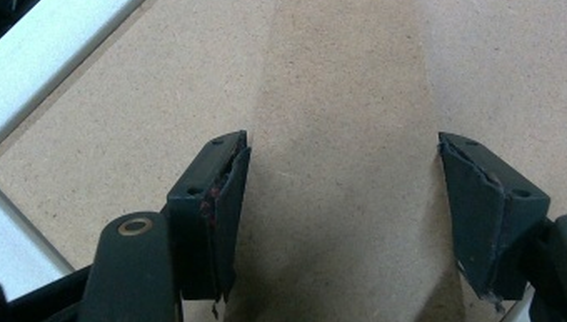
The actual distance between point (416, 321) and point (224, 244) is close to 4.2 cm.
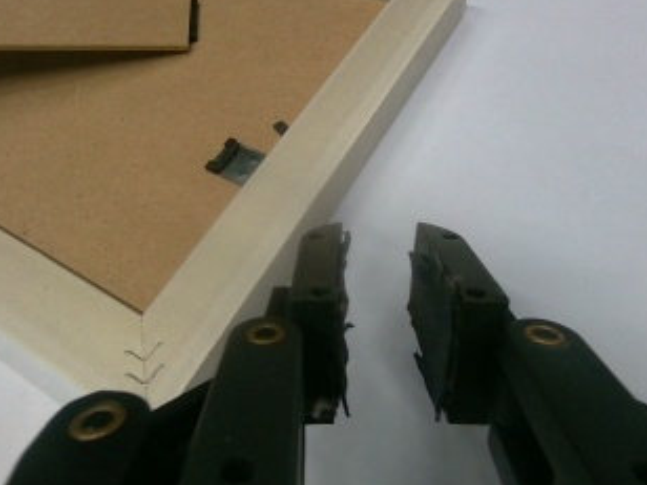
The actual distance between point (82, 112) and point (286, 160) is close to 8.9 cm.
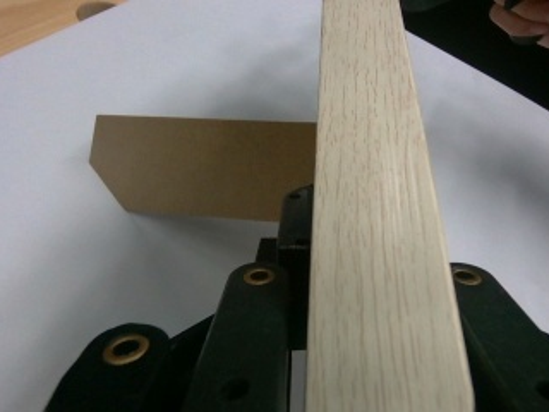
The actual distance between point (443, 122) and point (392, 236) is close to 37.4 cm.
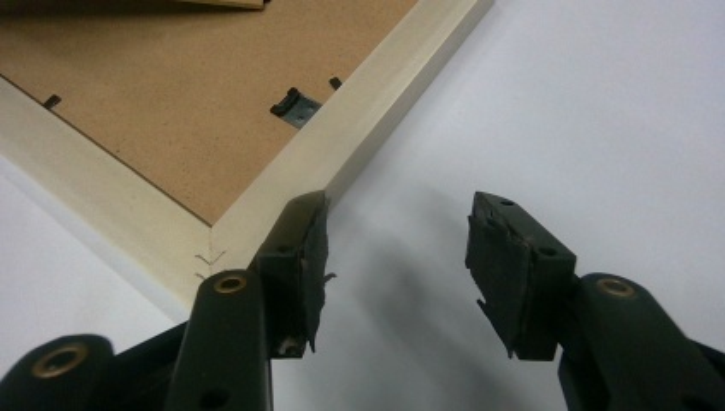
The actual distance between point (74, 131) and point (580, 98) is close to 21.3 cm.
